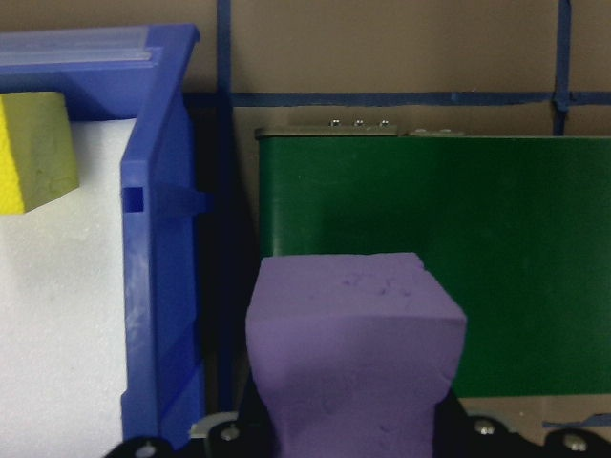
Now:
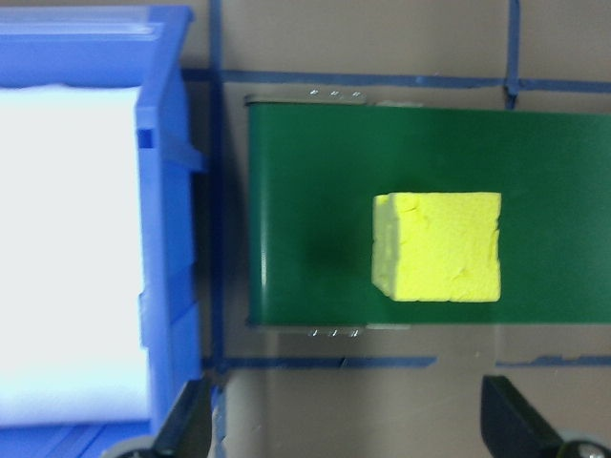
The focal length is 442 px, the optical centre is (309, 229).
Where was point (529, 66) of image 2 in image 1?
[581, 77]
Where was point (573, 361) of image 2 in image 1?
out of view
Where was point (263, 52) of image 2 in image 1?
[275, 71]
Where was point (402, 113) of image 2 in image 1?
[438, 144]
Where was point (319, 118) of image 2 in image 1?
[340, 154]
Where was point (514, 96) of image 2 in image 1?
[563, 113]
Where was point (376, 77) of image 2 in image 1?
[404, 96]
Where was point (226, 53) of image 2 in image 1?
[236, 74]
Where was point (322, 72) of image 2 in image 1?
[342, 93]
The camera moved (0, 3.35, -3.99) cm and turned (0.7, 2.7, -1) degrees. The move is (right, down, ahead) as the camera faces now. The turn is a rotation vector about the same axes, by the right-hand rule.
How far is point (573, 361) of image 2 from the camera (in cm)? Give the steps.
Same point in image 1: out of view, so can't triangulate
Depth by eye ≈ 37.7 cm
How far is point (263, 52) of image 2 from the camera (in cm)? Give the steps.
Same point in image 1: (275, 71)
Lens distortion: small
Corrected for the turn = (275, 71) rotated by (-0.7, -2.7, 1) degrees = (257, 76)
Shift in y = 76 − 52 = 24 px
Pixels from centre = 76 − 229 = -153 px
Depth = (focal length × move down − pixels from centre × move ahead) / shift = (442 × 3.35 − (-153) × (-3.99)) / 24 = (1480.7 − 610.47) / 24 = 870.23 / 24 = 36.3 cm
